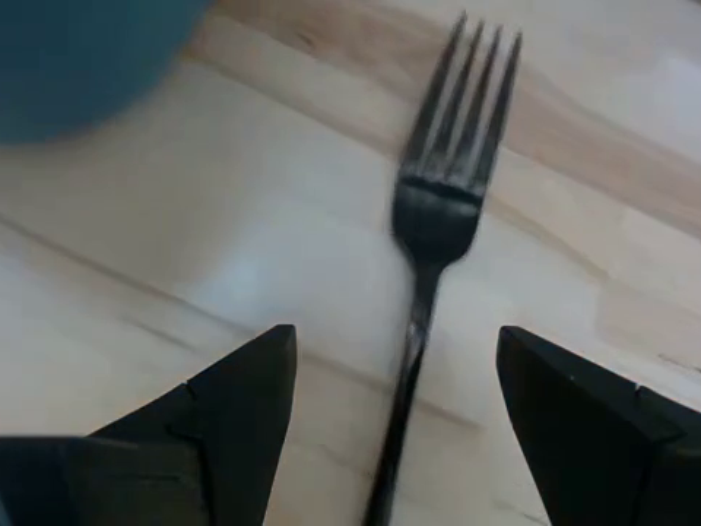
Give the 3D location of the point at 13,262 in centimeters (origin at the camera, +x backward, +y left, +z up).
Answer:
(-11.8, 8.4, 0.0)

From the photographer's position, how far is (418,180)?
0.449ft

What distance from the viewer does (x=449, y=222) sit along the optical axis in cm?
13.5

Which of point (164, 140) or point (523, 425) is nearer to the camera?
point (523, 425)

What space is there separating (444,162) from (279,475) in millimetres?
96

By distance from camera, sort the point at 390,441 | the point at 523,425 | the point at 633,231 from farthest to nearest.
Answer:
the point at 633,231 > the point at 390,441 > the point at 523,425

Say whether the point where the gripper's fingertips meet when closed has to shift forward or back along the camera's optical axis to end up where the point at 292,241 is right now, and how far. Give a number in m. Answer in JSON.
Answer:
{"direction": "forward", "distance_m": 0.020}

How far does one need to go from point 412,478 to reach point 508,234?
7.3 centimetres

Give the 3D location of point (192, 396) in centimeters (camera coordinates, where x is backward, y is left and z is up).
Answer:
(-7.1, 2.4, -2.0)

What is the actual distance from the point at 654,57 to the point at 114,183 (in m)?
0.178

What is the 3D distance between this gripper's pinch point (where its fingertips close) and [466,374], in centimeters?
2.9

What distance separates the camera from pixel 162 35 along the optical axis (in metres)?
0.128

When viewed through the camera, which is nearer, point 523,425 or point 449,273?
point 523,425

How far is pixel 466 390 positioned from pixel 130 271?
0.305 feet

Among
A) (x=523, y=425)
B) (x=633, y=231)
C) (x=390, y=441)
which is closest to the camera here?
(x=523, y=425)

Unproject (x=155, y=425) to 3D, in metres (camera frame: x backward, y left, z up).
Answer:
(-0.063, 0.026, -0.021)

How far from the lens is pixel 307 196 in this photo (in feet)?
0.435

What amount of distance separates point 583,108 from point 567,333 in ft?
0.241

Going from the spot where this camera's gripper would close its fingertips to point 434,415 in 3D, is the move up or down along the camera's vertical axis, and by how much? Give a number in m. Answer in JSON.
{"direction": "down", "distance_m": 0.021}

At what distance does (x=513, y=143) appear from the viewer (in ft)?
0.478

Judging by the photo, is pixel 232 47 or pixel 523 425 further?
pixel 232 47

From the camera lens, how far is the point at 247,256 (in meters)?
0.126

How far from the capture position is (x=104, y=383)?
0.115m

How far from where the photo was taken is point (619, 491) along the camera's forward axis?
0.065 m

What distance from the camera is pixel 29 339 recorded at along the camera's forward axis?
115 mm

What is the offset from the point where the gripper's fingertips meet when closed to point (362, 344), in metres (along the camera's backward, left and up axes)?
(-0.017, 0.009, -0.003)

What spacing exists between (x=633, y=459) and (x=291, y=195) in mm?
99
